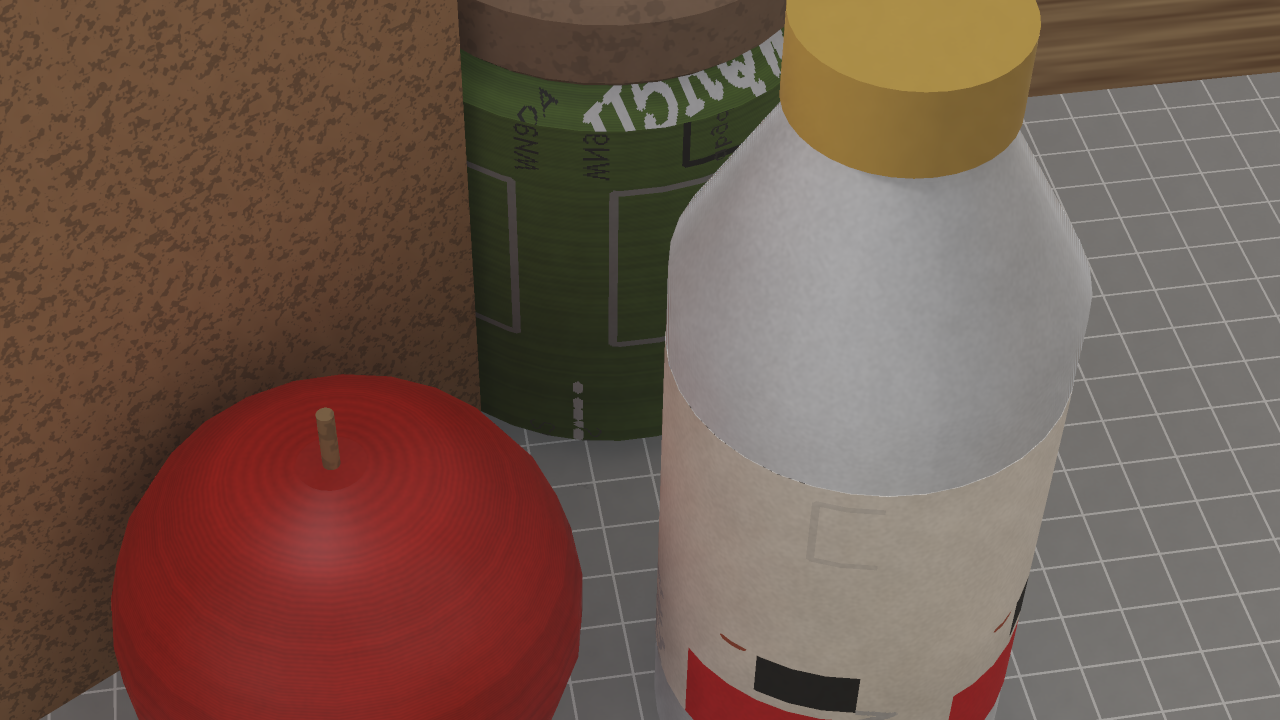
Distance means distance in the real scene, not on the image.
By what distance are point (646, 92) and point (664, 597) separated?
77 millimetres

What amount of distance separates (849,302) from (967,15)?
37 millimetres

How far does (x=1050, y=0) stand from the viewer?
1.581 ft

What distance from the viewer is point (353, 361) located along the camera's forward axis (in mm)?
347

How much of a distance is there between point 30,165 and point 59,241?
0.014 m

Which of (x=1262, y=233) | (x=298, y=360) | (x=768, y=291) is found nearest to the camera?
(x=768, y=291)

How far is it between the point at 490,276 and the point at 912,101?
5.06 inches

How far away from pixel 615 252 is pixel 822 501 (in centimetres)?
8.4

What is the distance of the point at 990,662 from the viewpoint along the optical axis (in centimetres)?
31.5

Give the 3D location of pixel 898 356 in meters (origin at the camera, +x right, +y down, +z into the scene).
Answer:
(0.031, 0.000, 0.261)

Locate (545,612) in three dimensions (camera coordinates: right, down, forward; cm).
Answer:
(-1.3, 3.6, 30.5)

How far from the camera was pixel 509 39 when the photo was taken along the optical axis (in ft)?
1.060

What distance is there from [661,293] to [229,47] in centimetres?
9.4

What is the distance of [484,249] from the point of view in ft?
1.162

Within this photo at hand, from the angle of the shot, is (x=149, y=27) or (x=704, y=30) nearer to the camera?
(x=149, y=27)

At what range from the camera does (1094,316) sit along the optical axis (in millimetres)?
412

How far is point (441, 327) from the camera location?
1.173 ft

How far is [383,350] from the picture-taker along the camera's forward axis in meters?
0.351

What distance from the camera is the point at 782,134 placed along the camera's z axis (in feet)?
0.865

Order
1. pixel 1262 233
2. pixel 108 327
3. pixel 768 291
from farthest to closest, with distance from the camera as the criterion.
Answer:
pixel 1262 233 → pixel 108 327 → pixel 768 291

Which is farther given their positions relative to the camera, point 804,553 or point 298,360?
point 298,360

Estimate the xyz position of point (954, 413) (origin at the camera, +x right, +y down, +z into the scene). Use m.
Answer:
(0.039, 0.007, 0.264)
